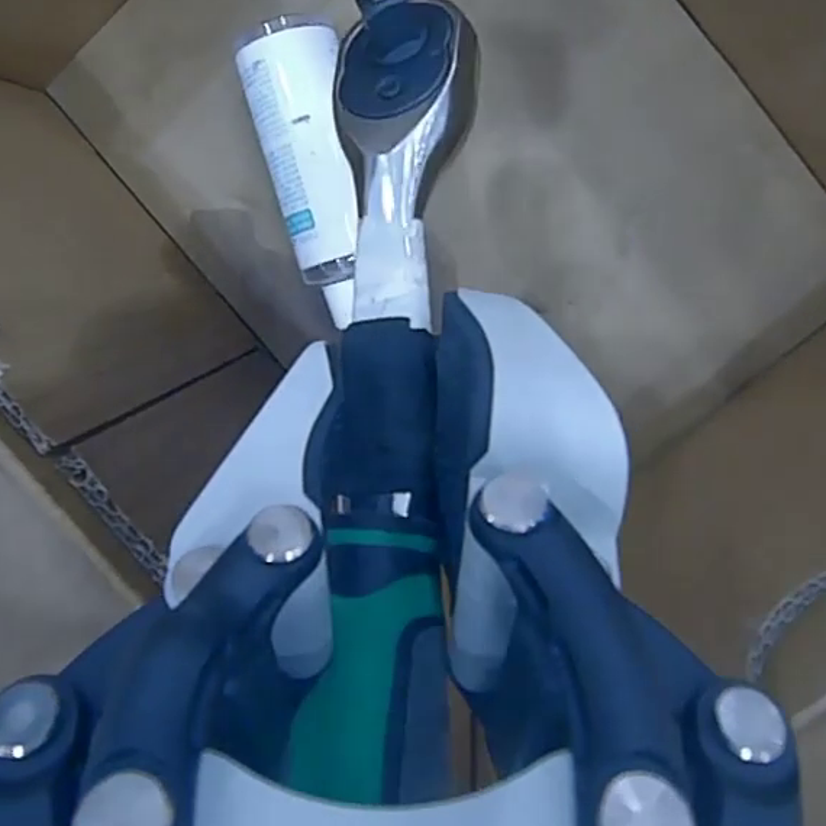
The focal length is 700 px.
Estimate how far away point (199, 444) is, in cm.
21.8
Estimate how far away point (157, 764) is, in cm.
6.2
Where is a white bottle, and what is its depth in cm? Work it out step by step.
Pixel: (286, 58)
Endpoints: (283, 16), (313, 285)
Apparent size = √((313 - 283)² + (285 - 16)²) = 271 px
Physical size ≈ 10.0 cm
Depth = focal length × physical size / apparent size = 700 × 10.0 / 271 = 25.8 cm
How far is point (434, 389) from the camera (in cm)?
12.1
